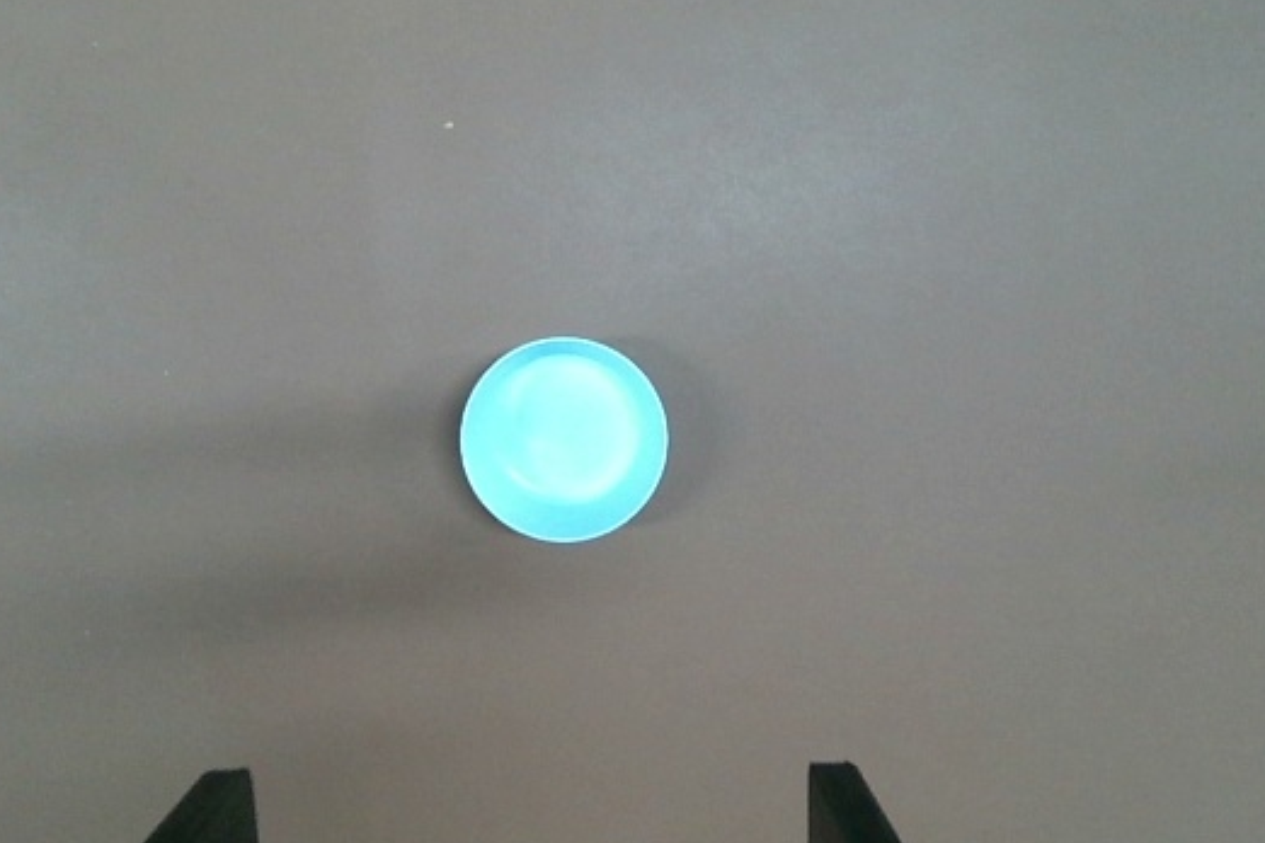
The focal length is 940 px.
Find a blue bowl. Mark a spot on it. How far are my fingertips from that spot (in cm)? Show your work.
Where the fingertips would meet: at (533, 781), depth ≈ 16.4 cm
Blue bowl: at (565, 429), depth ≈ 58.5 cm
Ahead = object depth − fingertip depth = 58.5 − 16.4 = 42.1 cm
Right of the fingertips ≈ -0.7 cm
Down from the fingertips ≈ -6.6 cm
Straight-line distance = √(ahead² + right² + down²) = √(42.1² + (-0.7)² + (-6.6)²) = 42.6 cm
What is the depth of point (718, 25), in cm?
54.9
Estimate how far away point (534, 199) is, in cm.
56.5
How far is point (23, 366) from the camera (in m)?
0.577
